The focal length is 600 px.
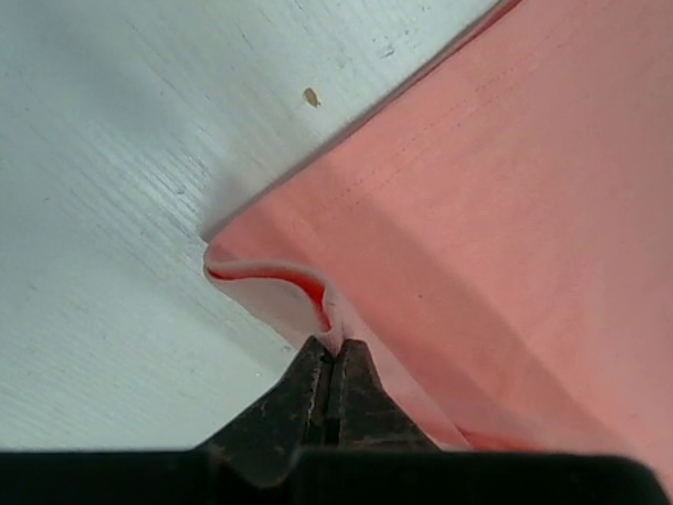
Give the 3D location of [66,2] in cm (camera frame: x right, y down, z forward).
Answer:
(-7.6, -7.0, 17.5)

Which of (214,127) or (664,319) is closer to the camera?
(214,127)

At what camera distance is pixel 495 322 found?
26.8 centimetres

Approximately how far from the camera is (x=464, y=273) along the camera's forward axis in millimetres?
250

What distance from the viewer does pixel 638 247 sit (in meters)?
0.271

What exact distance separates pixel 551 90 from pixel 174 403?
7.72 inches

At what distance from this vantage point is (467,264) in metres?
0.248

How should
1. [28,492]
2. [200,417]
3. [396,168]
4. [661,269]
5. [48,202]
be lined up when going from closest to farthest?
[28,492] < [48,202] < [396,168] < [200,417] < [661,269]

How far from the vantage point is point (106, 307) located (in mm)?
224

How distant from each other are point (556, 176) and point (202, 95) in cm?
14.0

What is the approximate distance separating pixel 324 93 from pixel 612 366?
215 mm

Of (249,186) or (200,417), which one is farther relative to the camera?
(200,417)

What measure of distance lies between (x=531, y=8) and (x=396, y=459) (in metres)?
0.206

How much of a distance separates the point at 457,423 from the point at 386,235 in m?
0.121

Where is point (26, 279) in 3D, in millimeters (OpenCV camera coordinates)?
(-108, 10, 212)

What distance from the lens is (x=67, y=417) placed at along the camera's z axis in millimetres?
244

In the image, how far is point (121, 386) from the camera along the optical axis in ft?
0.798

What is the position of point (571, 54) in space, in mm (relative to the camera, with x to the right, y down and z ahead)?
(85, -72, 217)

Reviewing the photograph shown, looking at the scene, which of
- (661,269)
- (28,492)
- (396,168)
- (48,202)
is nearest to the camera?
(28,492)

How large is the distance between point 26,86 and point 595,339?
0.265 m

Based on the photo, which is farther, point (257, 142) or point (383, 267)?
point (383, 267)

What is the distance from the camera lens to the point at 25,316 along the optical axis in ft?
0.717

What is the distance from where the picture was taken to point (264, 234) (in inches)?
8.75
